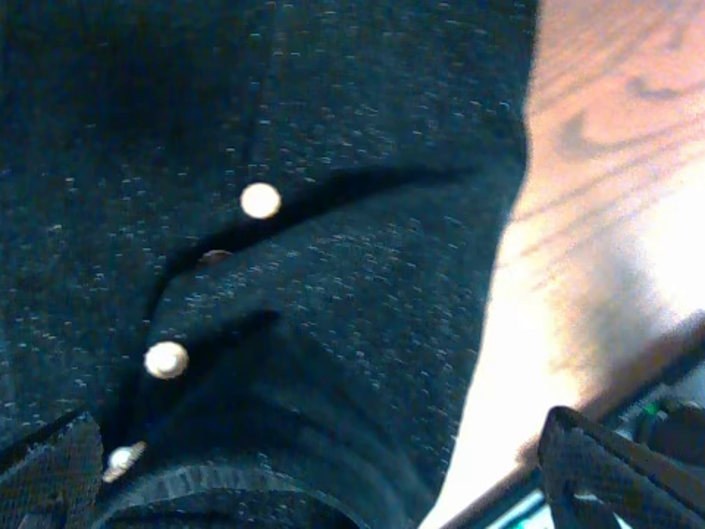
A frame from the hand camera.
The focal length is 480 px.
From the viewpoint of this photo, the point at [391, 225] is 0.300 m away.
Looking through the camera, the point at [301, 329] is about 0.286 m away.
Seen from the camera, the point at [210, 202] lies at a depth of 0.300 m.
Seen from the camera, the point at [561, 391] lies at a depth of 0.374 m.
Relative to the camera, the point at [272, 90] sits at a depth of 0.316 m.
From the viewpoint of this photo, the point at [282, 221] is 0.307 m away.
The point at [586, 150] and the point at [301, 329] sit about 0.269 m from each other.
